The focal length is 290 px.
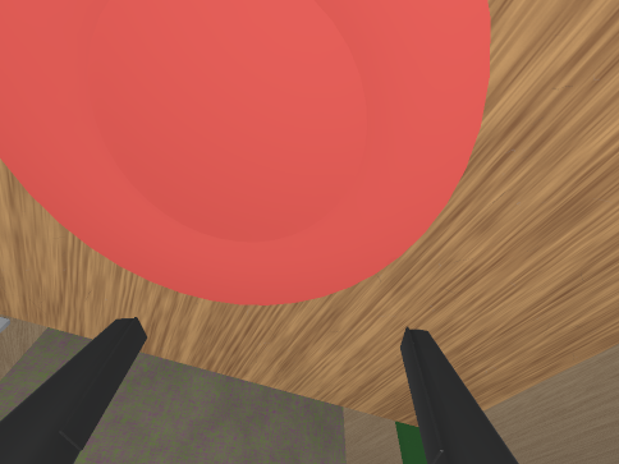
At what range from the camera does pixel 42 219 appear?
7.91 inches

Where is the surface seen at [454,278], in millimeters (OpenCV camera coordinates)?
(111, 35, 221)

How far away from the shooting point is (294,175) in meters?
0.172

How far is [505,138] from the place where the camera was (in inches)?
6.29

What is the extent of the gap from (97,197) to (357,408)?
34.9 centimetres

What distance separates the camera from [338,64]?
5.45 inches

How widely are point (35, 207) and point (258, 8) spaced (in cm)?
19.3

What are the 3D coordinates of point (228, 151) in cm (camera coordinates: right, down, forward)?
(-4.6, -4.5, 16.5)

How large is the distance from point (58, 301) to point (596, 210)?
41.0cm

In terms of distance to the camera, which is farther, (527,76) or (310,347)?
(310,347)

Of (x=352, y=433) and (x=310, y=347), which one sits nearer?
(x=310, y=347)

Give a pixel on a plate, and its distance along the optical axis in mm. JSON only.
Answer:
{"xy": [238, 127], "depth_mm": 157}

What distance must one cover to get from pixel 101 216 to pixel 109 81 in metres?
0.082

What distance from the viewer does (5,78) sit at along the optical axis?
0.139 meters

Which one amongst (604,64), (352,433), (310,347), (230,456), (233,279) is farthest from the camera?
(352,433)

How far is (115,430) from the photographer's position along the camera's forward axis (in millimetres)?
435

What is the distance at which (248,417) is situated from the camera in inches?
20.90

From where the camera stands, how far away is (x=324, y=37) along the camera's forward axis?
13.2 centimetres
